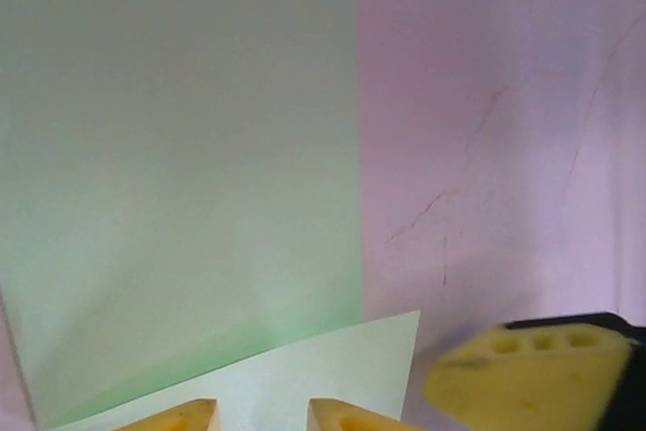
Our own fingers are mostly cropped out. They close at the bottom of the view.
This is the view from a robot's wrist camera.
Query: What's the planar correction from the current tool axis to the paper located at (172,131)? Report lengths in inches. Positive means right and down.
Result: (-0.8, -1.6)
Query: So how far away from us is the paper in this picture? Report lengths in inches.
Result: 4.6
